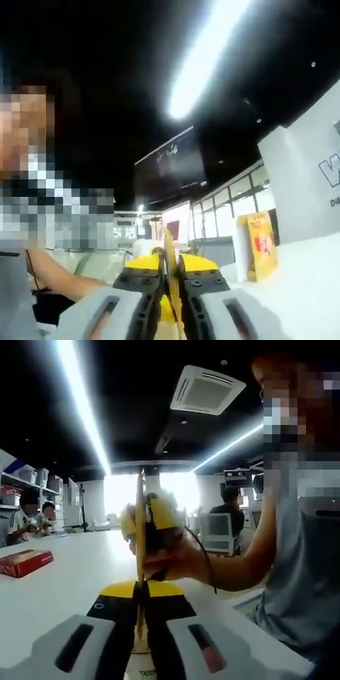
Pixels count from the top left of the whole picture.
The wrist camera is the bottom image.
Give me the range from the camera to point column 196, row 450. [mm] 4244 mm
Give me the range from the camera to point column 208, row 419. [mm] 2685 mm
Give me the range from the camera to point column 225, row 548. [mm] 1776 mm
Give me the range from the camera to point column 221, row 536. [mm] 1803 mm
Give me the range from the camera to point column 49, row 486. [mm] 3372 mm
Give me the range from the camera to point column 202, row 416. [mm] 2579 mm
